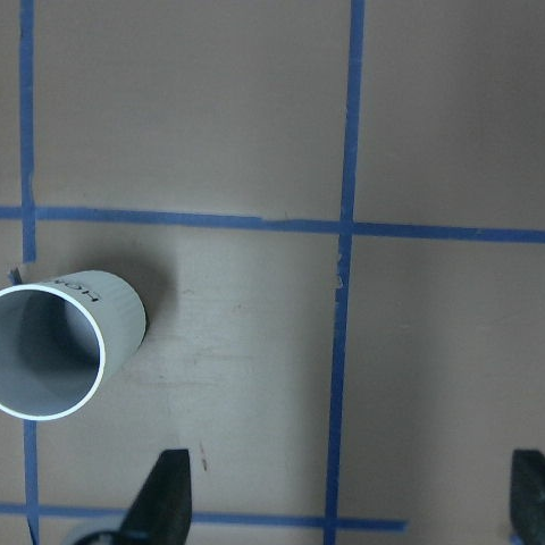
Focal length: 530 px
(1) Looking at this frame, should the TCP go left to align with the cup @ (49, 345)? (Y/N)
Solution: Y.
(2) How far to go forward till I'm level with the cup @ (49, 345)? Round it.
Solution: 9 inches.
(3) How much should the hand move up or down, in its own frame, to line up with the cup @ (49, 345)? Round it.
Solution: Down by 1 inch.
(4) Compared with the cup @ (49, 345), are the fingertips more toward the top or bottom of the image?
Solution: The fingertips are closer to the bottom edge than the cup @ (49, 345).
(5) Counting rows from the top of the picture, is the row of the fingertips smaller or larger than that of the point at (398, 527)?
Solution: The row number is smaller for the fingertips.
